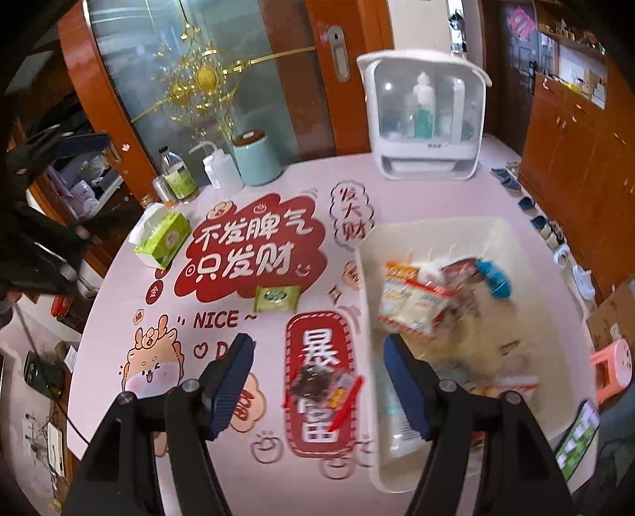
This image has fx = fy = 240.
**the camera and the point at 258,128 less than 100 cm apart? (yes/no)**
Yes.

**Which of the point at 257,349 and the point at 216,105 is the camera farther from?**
point at 216,105

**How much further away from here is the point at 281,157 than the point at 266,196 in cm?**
10.6

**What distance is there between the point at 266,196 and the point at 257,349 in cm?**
38.6

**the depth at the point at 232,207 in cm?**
57.4

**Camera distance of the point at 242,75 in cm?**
45.6

